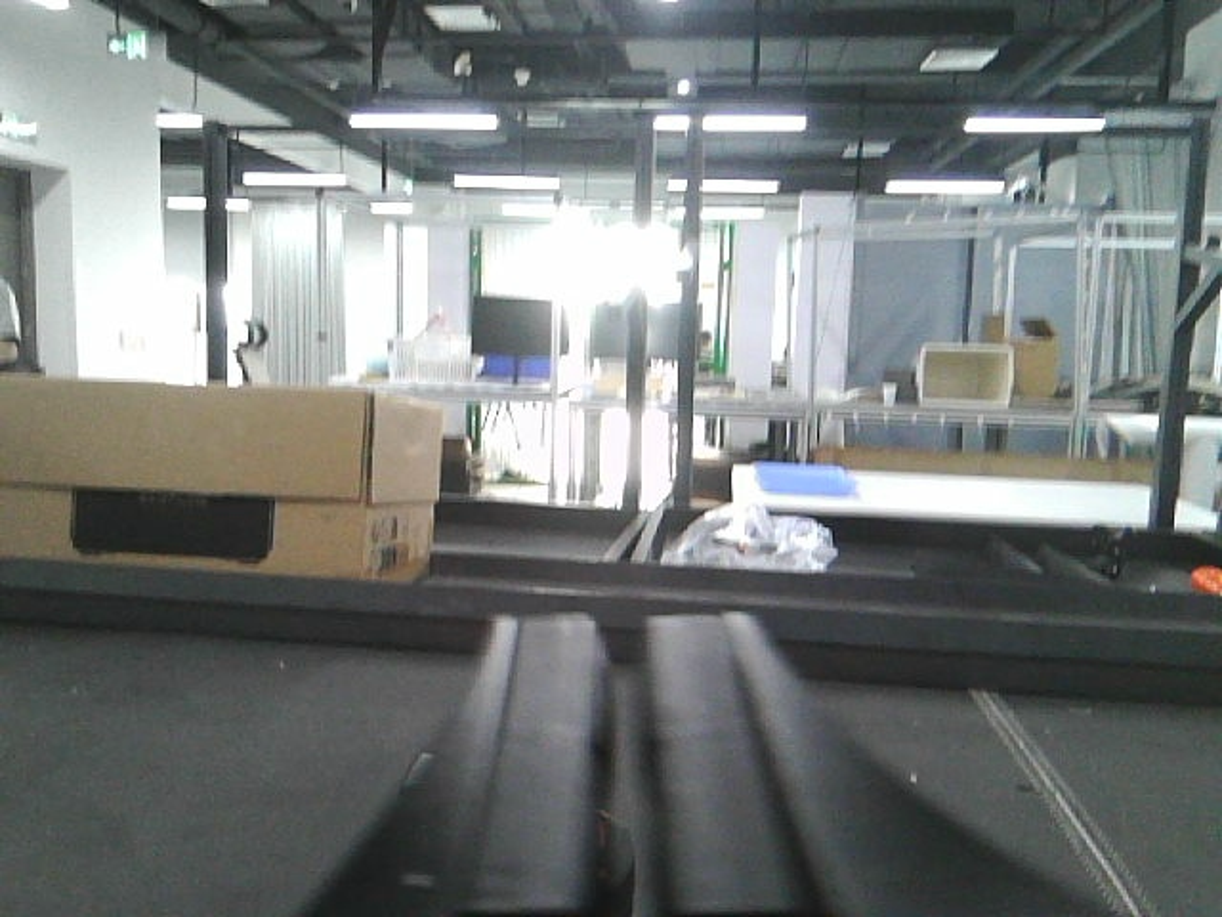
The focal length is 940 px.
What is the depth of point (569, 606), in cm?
103.6
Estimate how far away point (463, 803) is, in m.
0.08
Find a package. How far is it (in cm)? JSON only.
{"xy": [298, 482], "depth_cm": 111.5}
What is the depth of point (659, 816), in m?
0.07
